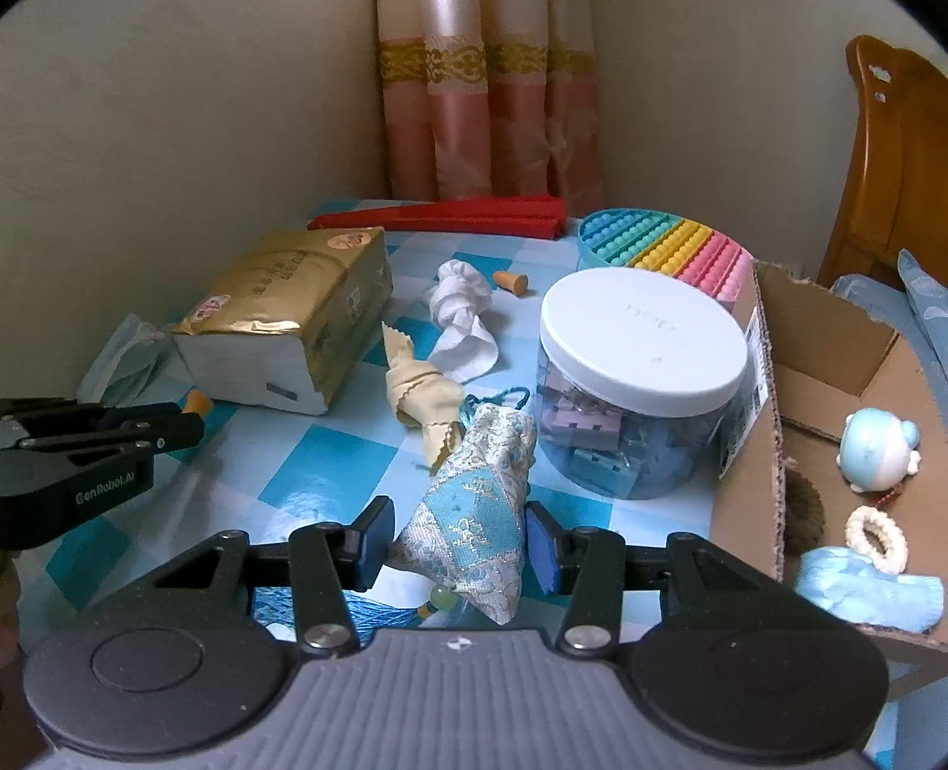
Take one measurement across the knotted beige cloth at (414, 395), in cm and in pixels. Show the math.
Physical size ≈ 3.2 cm
Opposite edges: (392, 409), (445, 376)
Apparent size = sqrt((445 - 392)^2 + (409 - 376)^2) = 62 px
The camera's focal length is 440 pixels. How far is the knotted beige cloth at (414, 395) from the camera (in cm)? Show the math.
Distance from the camera = focal length * physical size / apparent size = 440 * 3.2 / 62 = 22.7 cm
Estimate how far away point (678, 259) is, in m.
0.350
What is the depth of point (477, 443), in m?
0.159
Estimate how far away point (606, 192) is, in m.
0.974
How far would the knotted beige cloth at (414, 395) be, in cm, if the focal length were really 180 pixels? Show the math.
Distance from the camera = focal length * physical size / apparent size = 180 * 3.2 / 62 = 9.3 cm
